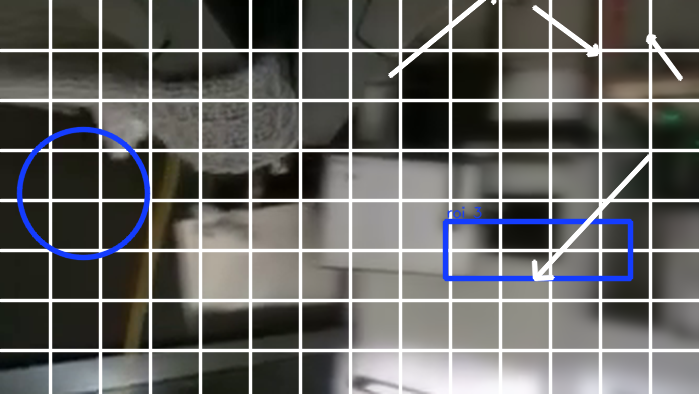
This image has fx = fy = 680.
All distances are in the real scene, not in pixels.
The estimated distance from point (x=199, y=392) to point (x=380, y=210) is 1.61 m.
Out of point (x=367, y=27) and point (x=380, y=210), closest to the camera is point (x=367, y=27).
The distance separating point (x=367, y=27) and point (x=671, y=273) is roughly 4.74 m.
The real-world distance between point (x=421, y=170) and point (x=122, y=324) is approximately 2.00 m.
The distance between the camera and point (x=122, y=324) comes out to 3.89 m.
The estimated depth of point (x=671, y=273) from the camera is 4.30 m.
